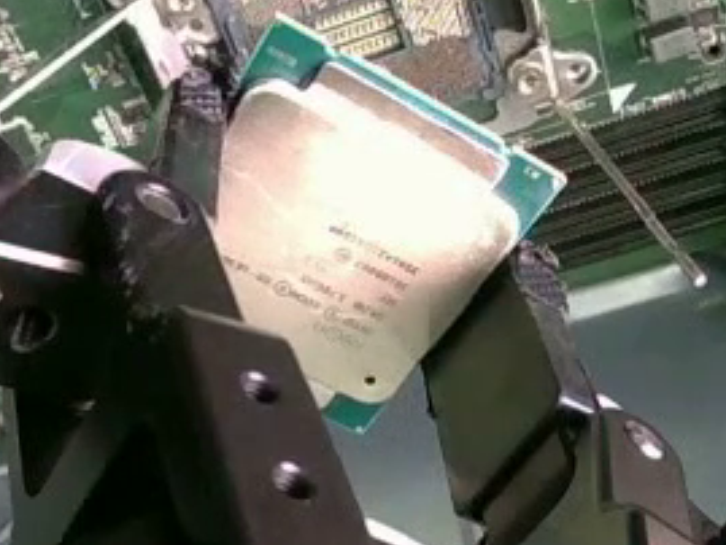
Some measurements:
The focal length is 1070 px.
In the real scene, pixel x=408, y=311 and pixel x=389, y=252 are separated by 10 mm, point to point.
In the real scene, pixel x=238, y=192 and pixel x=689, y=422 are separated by 155 mm, point to point.
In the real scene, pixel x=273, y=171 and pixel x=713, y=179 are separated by 172 mm, point to point.
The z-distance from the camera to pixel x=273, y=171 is 140 mm.
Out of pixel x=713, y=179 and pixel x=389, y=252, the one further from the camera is pixel x=713, y=179.
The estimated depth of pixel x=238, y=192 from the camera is 142 mm.
